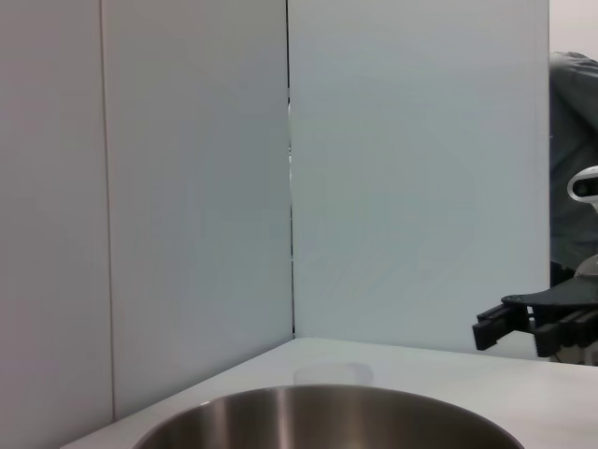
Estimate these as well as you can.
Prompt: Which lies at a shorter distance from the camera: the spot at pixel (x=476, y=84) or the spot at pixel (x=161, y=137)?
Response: the spot at pixel (x=161, y=137)

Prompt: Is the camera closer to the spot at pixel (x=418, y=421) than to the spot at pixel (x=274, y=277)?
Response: yes

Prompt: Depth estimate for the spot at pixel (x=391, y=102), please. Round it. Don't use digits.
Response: eighty-eight centimetres

